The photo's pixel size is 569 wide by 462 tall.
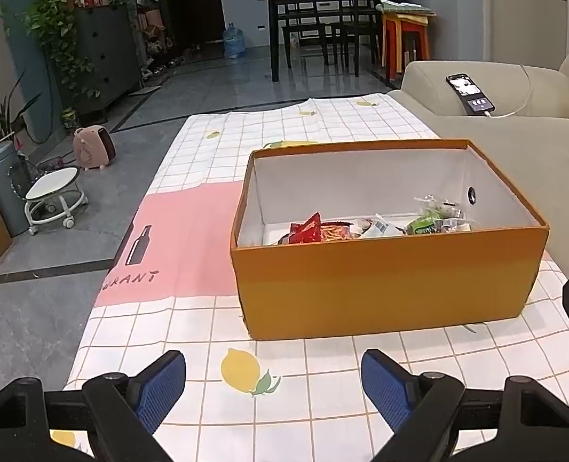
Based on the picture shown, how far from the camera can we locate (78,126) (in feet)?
8.962

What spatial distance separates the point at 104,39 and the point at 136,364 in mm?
3321

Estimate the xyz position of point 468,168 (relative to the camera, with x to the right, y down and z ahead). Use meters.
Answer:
(0.245, -0.087, 0.489)

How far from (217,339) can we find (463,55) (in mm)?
2570

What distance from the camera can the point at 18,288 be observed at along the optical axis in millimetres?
1166

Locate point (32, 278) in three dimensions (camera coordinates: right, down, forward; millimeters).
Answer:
(-895, 154, 1204)

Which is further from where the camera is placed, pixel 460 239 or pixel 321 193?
pixel 321 193

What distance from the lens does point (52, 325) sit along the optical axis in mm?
998

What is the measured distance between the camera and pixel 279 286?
0.343 metres

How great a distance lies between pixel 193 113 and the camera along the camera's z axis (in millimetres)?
2655

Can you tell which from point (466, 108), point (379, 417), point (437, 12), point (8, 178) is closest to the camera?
point (379, 417)

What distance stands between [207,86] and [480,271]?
11.283 ft

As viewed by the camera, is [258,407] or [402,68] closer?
[258,407]

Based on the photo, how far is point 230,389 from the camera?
34.0cm

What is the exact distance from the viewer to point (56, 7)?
7.166 ft

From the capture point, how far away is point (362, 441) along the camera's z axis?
0.283 meters

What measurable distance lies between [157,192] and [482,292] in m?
0.562

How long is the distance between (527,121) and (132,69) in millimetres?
3618

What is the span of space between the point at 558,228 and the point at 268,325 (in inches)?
18.05

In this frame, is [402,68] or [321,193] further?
[402,68]

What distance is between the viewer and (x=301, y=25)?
11.498 feet

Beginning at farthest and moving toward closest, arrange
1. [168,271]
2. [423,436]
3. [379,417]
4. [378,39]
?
[378,39]
[168,271]
[379,417]
[423,436]

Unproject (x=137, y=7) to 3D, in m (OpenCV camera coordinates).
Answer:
(-1.888, -2.986, 4.407)
